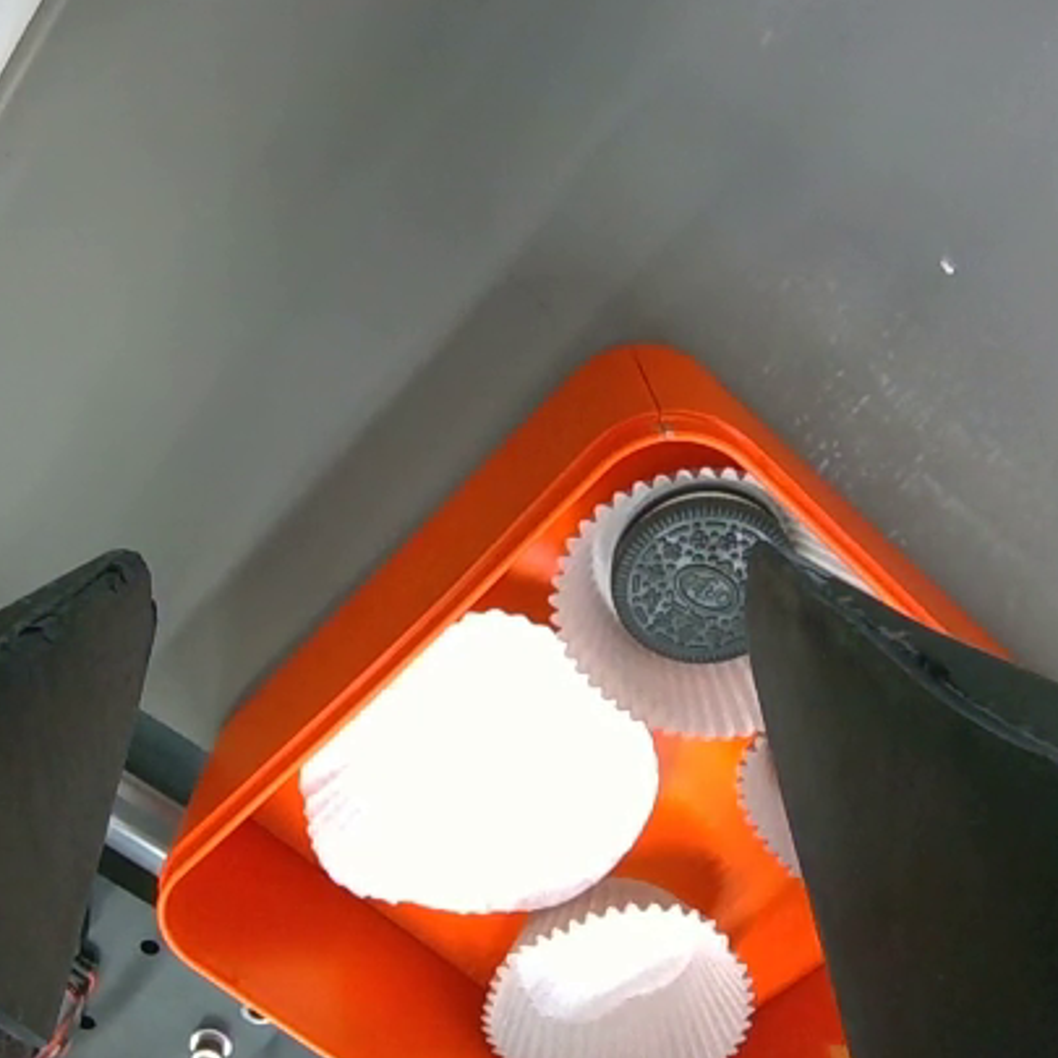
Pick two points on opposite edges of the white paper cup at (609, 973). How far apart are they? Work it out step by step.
Real span ≈ 6.7 cm
Edge pixels: (497, 973), (745, 973)
Apparent span = 745 - 497 = 248 px
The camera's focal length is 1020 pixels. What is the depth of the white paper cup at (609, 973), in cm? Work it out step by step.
Distance from the camera = focal length * real span / apparent span = 1020 * 6.7 / 248 = 27.6 cm
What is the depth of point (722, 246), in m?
0.238
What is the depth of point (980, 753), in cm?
8.1
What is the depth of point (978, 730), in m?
0.082
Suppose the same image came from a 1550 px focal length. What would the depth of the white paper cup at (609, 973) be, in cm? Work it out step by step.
Distance from the camera = focal length * real span / apparent span = 1550 * 6.7 / 248 = 41.9 cm
